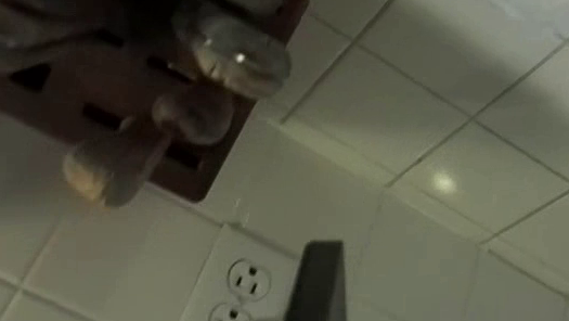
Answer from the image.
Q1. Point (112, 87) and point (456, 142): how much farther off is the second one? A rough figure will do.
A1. 10 inches

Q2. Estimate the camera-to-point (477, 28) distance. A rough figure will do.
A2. 21 inches

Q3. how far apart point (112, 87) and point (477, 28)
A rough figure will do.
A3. 11 inches

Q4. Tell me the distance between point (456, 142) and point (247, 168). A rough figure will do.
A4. 7 inches

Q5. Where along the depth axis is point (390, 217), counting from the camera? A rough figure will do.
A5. 28 inches

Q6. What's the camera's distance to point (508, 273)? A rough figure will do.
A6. 29 inches

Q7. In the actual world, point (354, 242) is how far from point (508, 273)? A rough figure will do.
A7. 7 inches

